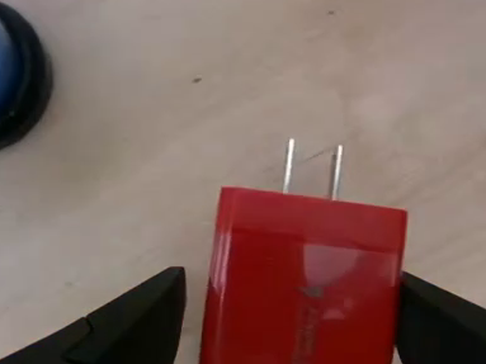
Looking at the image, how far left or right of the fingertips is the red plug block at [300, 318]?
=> 2 millimeters right
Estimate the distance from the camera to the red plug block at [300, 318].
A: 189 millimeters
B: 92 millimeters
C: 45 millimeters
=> B
